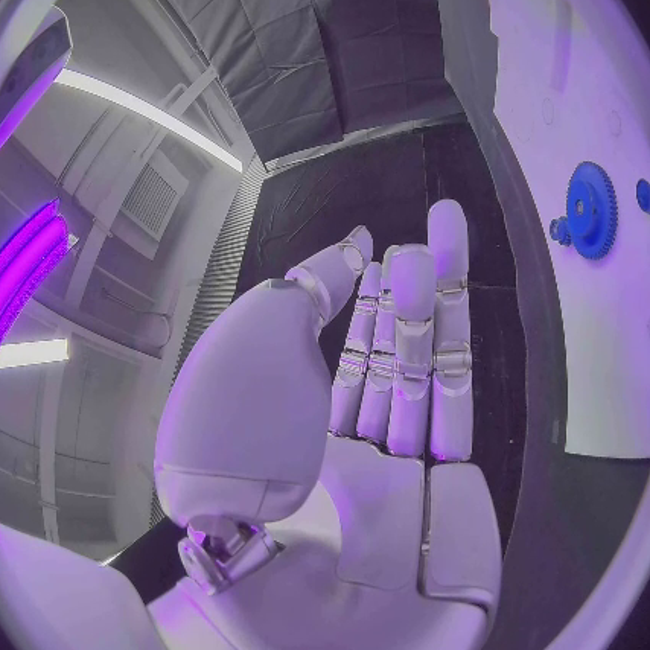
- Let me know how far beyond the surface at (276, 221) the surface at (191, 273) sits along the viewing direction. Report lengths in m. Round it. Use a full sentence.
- Behind the surface at (276, 221), at a greater camera distance, sits the surface at (191, 273), by 0.3 m.
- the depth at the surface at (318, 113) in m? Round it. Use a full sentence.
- Seen from the camera, the surface at (318, 113) lies at a depth of 0.9 m.
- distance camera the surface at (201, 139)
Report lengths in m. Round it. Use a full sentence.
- The distance between the lens and the surface at (201, 139) is 1.2 m.
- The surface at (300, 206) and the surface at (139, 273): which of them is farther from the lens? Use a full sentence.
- Given the surface at (300, 206) and the surface at (139, 273), the farther one from the lens is the surface at (139, 273).
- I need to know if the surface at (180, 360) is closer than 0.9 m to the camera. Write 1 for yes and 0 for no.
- 0
